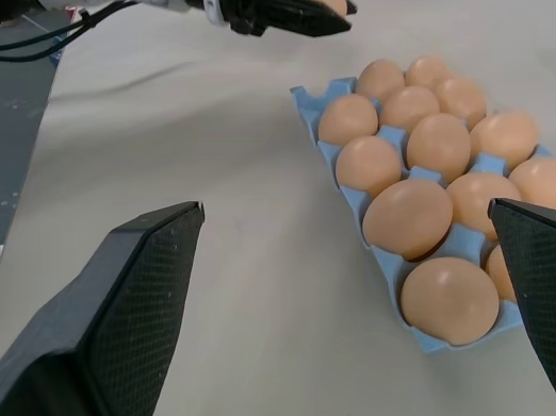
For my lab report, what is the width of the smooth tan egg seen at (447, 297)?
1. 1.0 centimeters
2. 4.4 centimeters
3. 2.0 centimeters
2. 4.4 centimeters
